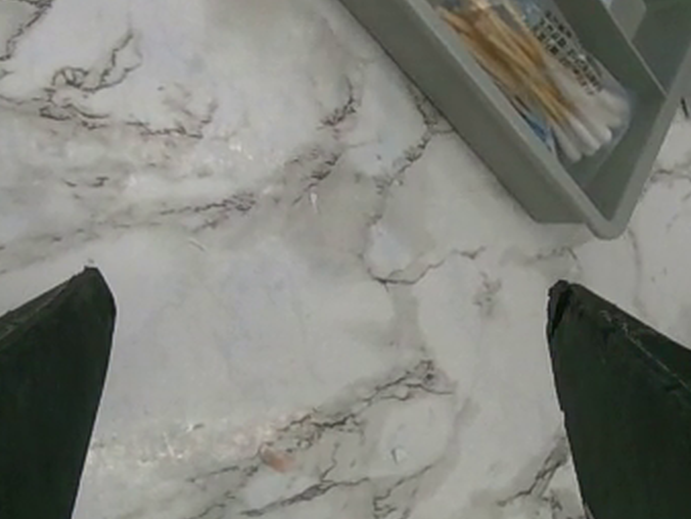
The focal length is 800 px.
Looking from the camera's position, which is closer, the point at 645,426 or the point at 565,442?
the point at 645,426

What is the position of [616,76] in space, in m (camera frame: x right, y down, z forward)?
(0.116, -0.079, 0.337)

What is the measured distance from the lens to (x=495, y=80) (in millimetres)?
277

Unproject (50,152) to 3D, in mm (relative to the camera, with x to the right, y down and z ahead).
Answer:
(-79, -29, 213)

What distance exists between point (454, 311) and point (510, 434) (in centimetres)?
5.8

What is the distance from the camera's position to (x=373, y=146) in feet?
0.907

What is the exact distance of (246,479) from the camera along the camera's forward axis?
25.1 cm

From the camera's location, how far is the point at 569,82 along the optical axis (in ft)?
1.021

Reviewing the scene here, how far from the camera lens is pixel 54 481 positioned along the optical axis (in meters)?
0.128

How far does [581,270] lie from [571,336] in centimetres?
21.7

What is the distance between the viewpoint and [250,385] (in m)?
0.251

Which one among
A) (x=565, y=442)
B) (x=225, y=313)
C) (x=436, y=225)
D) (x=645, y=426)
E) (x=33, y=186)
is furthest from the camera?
(x=565, y=442)

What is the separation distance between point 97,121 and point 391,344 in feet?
0.411

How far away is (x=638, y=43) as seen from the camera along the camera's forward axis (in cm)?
35.6

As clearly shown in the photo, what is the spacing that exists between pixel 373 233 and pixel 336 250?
1.6 cm

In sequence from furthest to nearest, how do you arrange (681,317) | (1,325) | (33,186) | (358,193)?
(681,317)
(358,193)
(33,186)
(1,325)

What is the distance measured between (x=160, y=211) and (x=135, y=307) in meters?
0.028

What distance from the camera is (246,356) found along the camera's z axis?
0.249 m

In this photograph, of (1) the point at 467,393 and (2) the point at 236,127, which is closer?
(2) the point at 236,127

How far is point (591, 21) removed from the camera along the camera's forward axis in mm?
324

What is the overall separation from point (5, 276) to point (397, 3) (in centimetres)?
14.2

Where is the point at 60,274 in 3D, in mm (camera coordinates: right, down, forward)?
(-76, 4, 216)

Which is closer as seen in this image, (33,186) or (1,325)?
(1,325)
